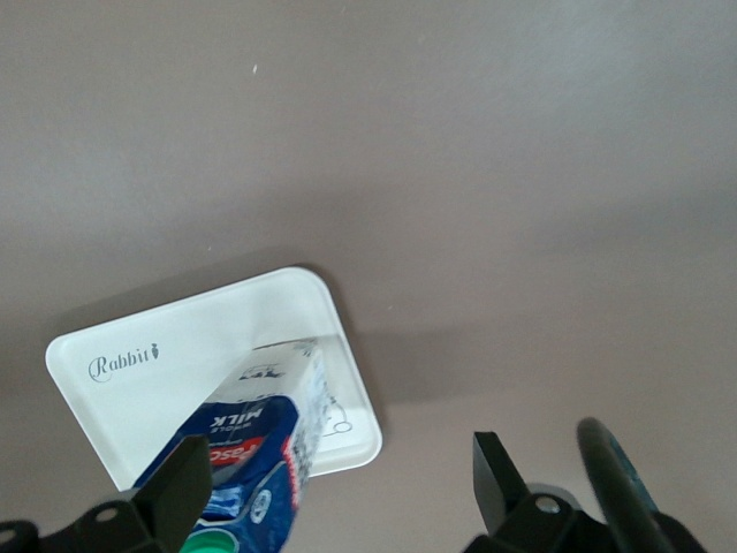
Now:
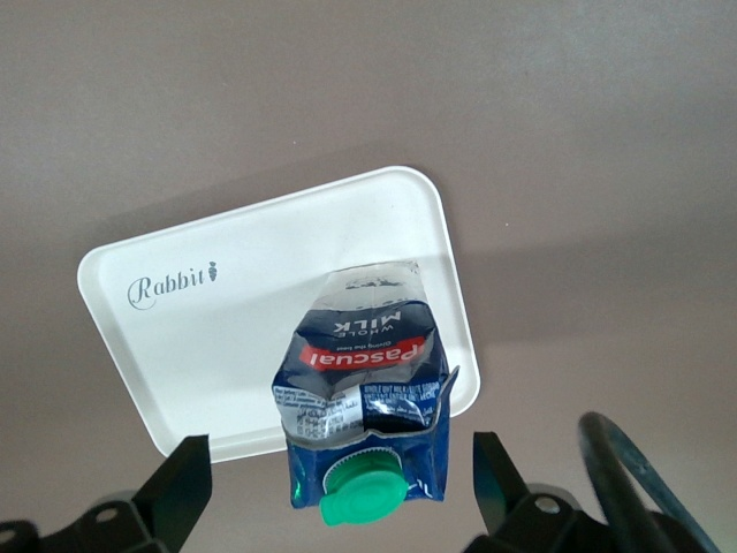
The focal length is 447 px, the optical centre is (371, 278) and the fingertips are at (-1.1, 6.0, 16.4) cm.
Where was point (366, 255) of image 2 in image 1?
[276, 335]
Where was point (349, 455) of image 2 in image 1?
[196, 532]
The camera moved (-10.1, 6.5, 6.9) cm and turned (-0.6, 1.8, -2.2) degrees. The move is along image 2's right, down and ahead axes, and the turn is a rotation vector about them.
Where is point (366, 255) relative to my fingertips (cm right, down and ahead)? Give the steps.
In image 1: (276, 335)
Lens distortion: small
With the camera's turn undone = (276, 335) rotated by (0.6, -1.8, 2.2) degrees = (259, 327)
Shift in x = 259 − 366 = -107 px
Pixels from centre = 259 − 371 = -112 px
Depth = (focal length × move right − pixels from centre × move ahead) / shift = (447 × (-10.1) − (-112) × 6.9) / (-107) = (-4514.7 − (-772.8)) / (-107) = -3741.9 / (-107) = 35.0 cm
Right of the camera = (x − centre x) × depth / focal length = (366 − 371) × 35.0 / 447 = -0.4 cm
Down from the camera = (y − centre y) × depth / focal length = (255 − 278) × 35.0 / 447 = -1.8 cm
Offset = (right, down, depth) − fingertips = (-0.4, -1.8, 35.0) − (-1.1, 6.0, 16.4) = (0.7, -7.8, 18.6) cm
Between the fingers? no
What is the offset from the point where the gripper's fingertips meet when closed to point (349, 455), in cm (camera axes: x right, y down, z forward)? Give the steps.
In image 1: (196, 532)
Lens distortion: small
With the camera's turn undone = (196, 532) rotated by (0.6, -1.8, 2.2) degrees = (171, 522)
Shift in x = 171 − 349 = -178 px
Pixels from centre = 171 − 371 = -200 px
Depth = (focal length × move right − pixels from centre × move ahead) / shift = (447 × (-10.1) − (-200) × 6.9) / (-178) = (-4514.7 − (-1380)) / (-178) = -3134.7 / (-178) = 17.6 cm
Right of the camera = (x − centre x) × depth / focal length = (349 − 371) × 17.6 / 447 = -0.9 cm
Down from the camera = (y − centre y) × depth / focal length = (455 − 278) × 17.6 / 447 = 7.0 cm
Offset = (right, down, depth) − fingertips = (-0.9, 7.0, 17.6) − (-1.1, 6.0, 16.4) = (0.2, 1.0, 1.2) cm
Between the fingers? maybe
